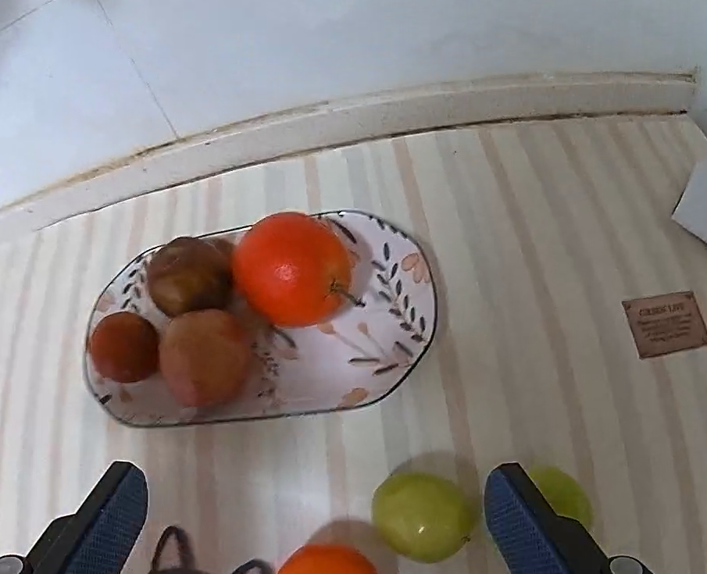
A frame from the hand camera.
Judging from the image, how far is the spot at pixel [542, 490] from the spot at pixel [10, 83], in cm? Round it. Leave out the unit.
51
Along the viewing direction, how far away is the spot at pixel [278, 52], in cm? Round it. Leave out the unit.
37
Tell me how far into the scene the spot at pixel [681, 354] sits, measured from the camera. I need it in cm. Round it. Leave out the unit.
31
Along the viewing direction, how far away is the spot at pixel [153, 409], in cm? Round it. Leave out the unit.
33
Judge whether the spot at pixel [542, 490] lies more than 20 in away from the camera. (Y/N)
N.
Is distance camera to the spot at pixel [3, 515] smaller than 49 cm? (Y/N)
Y.
